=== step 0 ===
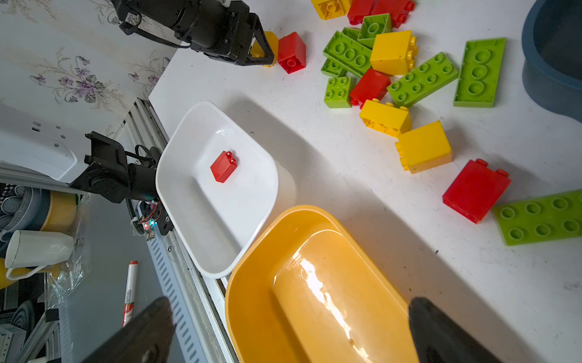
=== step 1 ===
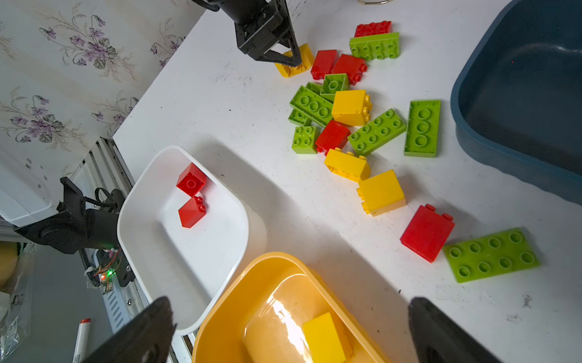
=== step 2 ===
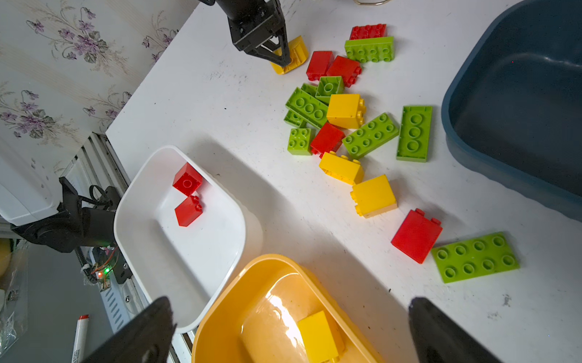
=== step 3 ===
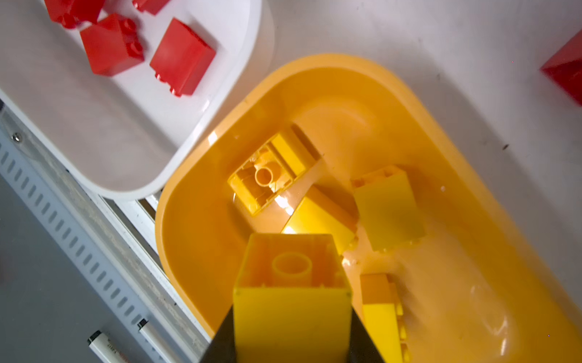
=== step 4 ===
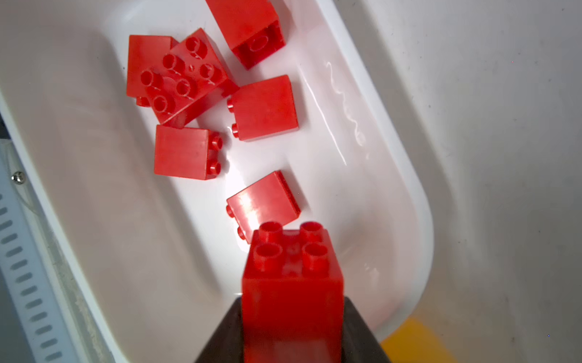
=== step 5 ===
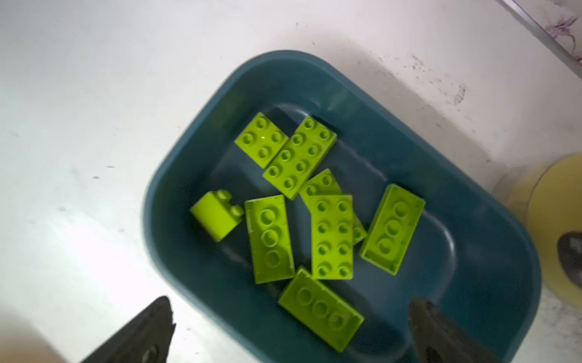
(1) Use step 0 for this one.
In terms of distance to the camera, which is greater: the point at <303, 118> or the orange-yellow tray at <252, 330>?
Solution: the point at <303, 118>
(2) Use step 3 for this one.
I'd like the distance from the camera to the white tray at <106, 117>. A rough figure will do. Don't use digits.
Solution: twenty centimetres
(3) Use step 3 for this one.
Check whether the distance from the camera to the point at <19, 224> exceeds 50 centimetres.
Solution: no
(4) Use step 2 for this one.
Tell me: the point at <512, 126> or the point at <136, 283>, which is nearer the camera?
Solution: the point at <512, 126>
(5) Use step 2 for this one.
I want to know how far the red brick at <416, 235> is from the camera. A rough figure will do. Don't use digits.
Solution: twenty-four centimetres
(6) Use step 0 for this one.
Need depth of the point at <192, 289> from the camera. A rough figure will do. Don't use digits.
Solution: forty centimetres
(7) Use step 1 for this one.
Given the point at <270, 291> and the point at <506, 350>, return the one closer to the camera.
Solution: the point at <506, 350>
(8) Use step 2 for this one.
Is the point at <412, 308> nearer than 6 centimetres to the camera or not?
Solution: no
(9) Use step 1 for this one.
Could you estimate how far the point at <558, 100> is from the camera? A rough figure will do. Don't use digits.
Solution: twenty-three centimetres
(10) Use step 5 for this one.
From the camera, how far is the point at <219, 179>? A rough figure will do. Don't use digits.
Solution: twenty-one centimetres
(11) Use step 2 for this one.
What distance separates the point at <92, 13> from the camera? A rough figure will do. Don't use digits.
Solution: fifty-two centimetres
